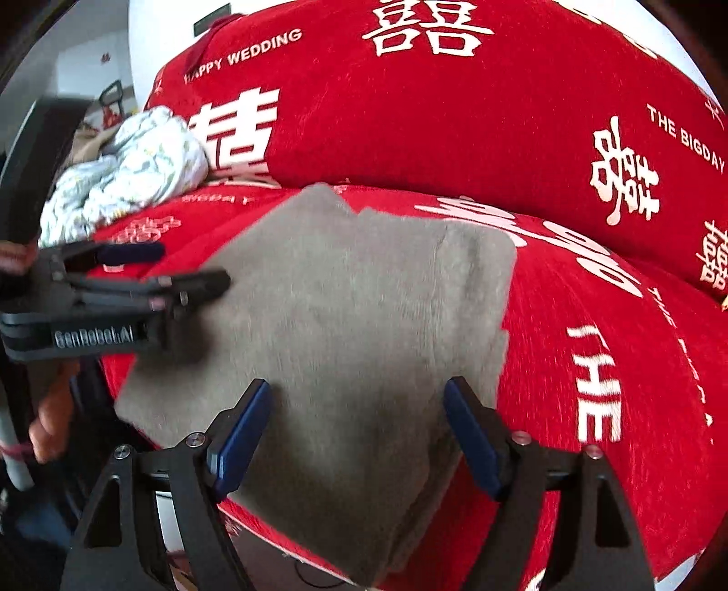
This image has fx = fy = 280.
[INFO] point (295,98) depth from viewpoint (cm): 48.5
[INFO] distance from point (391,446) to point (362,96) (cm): 55.4
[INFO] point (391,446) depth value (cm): 10.4
